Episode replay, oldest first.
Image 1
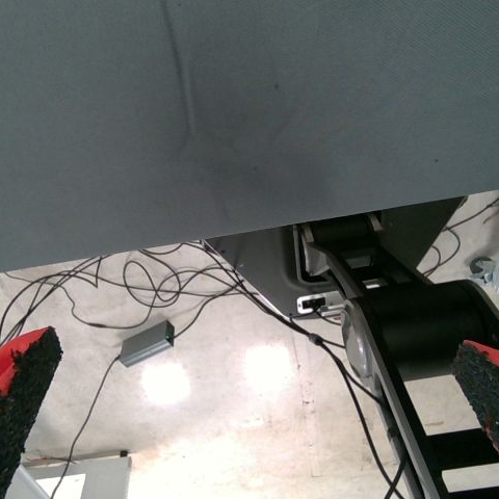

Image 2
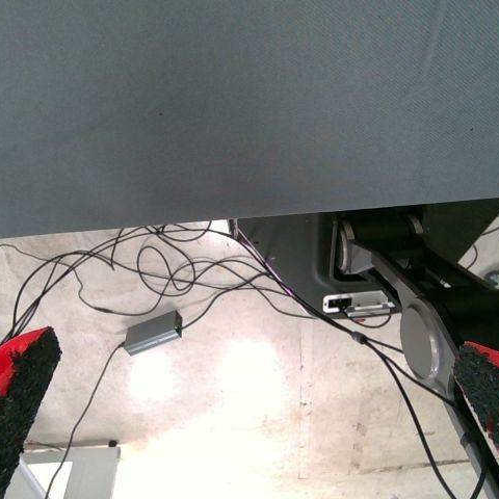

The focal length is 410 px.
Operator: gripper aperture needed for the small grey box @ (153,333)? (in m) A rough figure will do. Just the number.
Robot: 0.1
